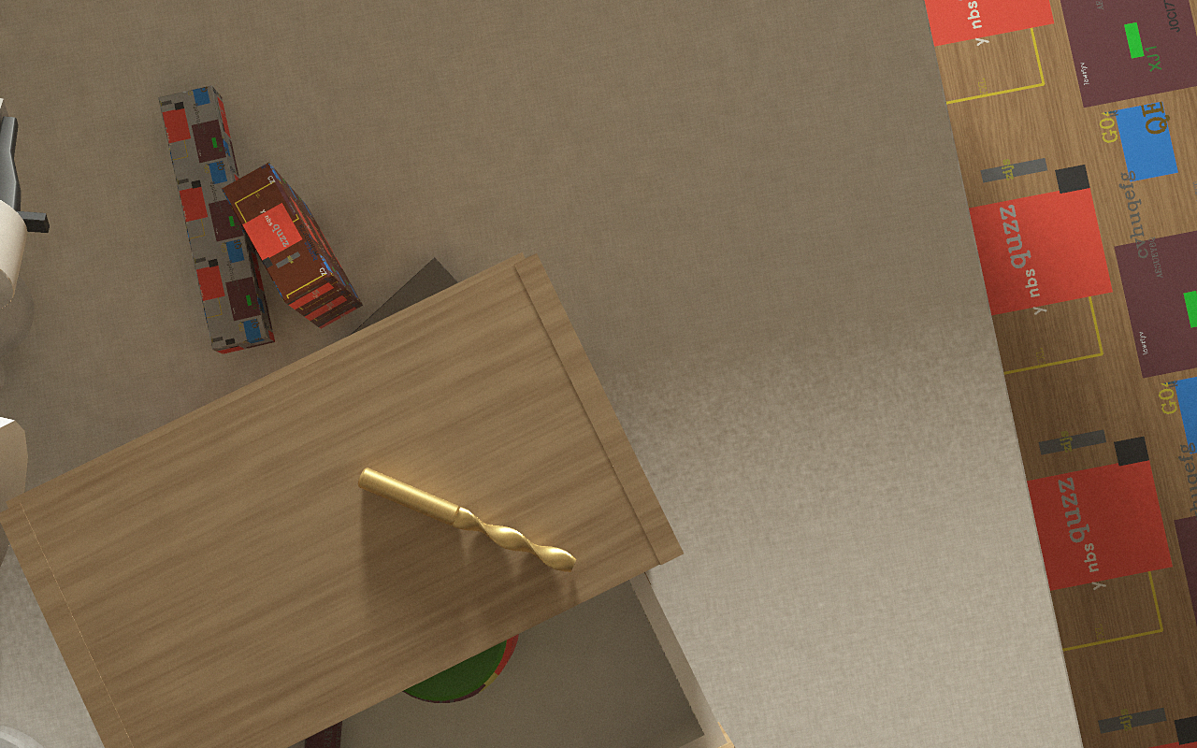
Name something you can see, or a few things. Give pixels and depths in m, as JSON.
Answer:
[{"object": "box", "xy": [215, 221], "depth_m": 1.527}]

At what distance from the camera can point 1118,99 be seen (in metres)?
2.433

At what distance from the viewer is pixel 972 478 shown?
155.3 cm

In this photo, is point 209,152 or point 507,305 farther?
point 209,152

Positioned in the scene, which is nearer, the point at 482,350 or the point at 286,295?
the point at 482,350

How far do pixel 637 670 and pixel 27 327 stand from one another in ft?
2.470

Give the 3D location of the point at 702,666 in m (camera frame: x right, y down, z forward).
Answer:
(0.083, 0.233, 1.541)

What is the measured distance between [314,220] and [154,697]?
73.3cm

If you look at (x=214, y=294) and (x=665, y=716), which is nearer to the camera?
(x=665, y=716)

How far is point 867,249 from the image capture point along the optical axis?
1.568 metres

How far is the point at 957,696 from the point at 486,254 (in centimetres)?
51.8

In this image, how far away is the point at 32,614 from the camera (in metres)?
1.543

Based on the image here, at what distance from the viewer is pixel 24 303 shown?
5.045ft

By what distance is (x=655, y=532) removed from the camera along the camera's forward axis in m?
0.884

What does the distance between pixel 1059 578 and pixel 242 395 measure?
1682 millimetres

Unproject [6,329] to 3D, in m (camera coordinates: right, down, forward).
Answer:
(-0.463, -0.035, 1.507)

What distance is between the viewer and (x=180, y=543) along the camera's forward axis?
884mm

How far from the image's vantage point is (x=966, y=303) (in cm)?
156.5
